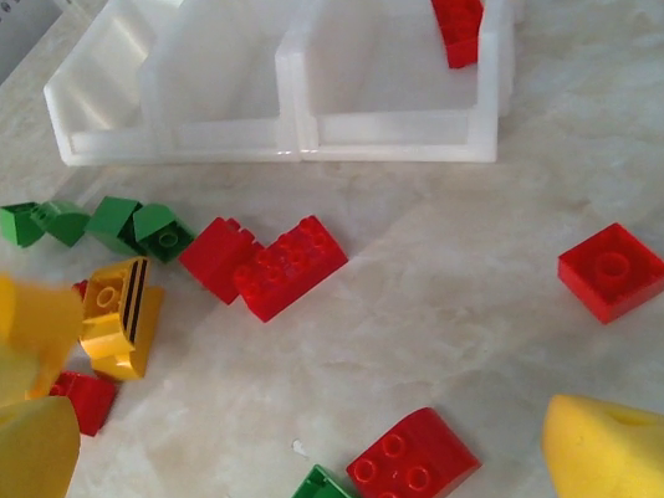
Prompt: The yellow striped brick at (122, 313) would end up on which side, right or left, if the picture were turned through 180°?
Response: right

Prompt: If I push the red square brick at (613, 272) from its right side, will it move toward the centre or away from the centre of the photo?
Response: toward the centre

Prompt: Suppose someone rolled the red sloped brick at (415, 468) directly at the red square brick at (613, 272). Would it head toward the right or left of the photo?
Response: right

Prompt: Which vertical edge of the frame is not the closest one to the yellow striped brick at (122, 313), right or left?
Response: right

